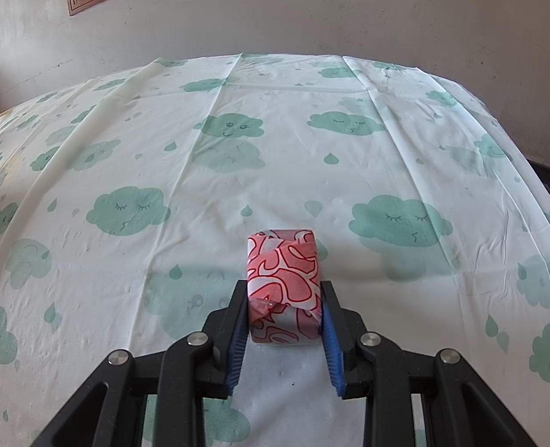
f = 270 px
Prompt: How far away does the red-and-white wrapped block at (283, 274) sit from the point where this was shot? A rough figure will do. Spell it out.
Response: One hundred nine millimetres

Prompt: Can you tell how far the spot at (478, 336) is from the camera? A rough figure will do. Spell it out.
Response: One hundred six millimetres

Prompt: Which one is more distant from the lens: the spot at (377, 53) or the spot at (228, 324)?
Response: The spot at (377, 53)

Prompt: Kindly provide the distance between the spot at (478, 336) and the red-and-white wrapped block at (283, 274). A rough figure will do. Spell it out.
Response: One hundred seventeen millimetres

Prompt: Which is the closer of the two, the spot at (156, 51) or the spot at (491, 231)?
Response: The spot at (491, 231)

Prompt: Is the spot at (220, 76) less than 220 millimetres from the camera?
Response: No

